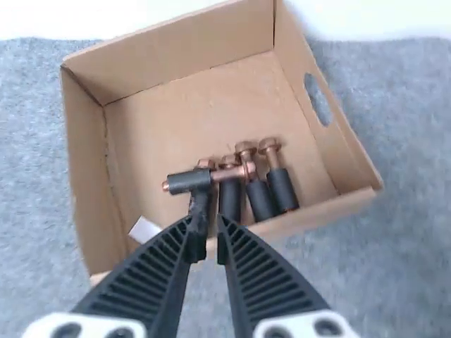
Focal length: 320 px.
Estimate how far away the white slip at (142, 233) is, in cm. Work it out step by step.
Physical size: about 1.9 cm
Edge pixels: (137, 241), (152, 222)
Size in pixels = sqrt((152 - 137)^2 + (241 - 222)^2) = 24 px
Distance from the camera = focal length * physical size / size in pixels = 320 * 1.9 / 24 = 25.3 cm
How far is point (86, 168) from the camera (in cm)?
24.4
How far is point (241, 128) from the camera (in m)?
0.29
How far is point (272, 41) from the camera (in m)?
0.32
